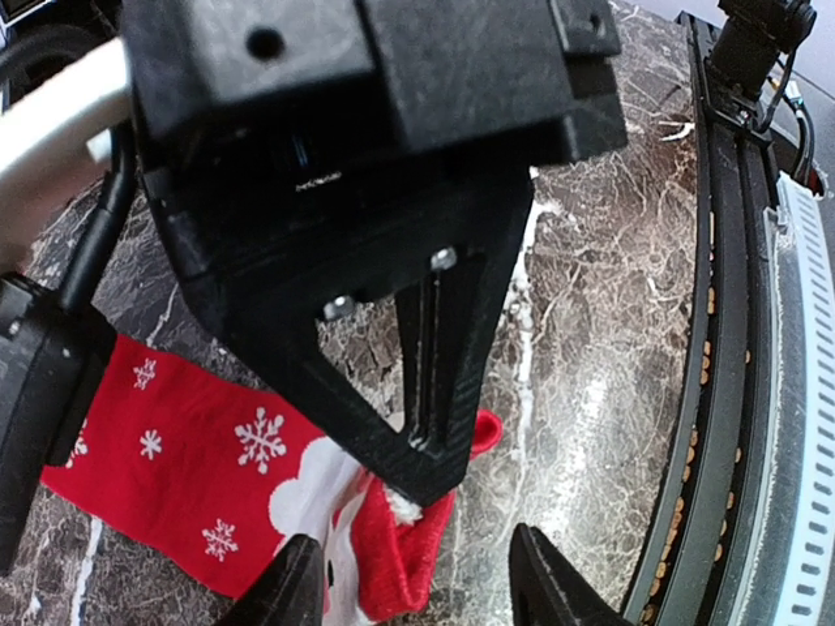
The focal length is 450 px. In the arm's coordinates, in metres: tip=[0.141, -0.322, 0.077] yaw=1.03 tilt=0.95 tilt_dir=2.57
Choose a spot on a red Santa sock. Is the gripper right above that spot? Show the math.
Red Santa sock: pixel (201, 466)
Going straight down, the gripper lands at: (416, 548)
Offset right in the picture ≈ -0.079 m
Offset up in the picture ≈ 0.026 m
Picture right, in the arm's axes = (cos(yaw), sin(yaw)) = (cos(1.03), sin(1.03)) = (0.515, 0.857)
Picture up, in the arm's axes = (-sin(yaw), cos(yaw)) = (-0.857, 0.515)
Move = offset right × picture right + offset up × picture up = -0.079 × (0.515, 0.857) + 0.026 × (-0.857, 0.515) = (-0.063, -0.054) m
New position = tip + move = (0.141, -0.322) + (-0.063, -0.054) = (0.078, -0.376) m
Length of the move = √((-0.063)² + (-0.054)²) = 0.083 m
Lined up (within 0.02 m)? 0.083 ≥ 0.02, so no
